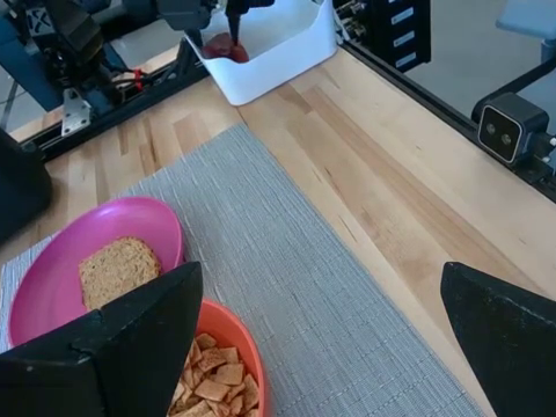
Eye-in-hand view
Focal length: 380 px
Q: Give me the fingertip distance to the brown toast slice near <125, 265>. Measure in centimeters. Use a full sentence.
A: The distance separating the brown toast slice near <125, 265> from the fingertips is 32.4 cm.
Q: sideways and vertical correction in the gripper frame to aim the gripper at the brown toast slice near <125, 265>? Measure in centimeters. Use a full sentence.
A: It's 17.7 cm left and 12.5 cm down in the gripper's frame.
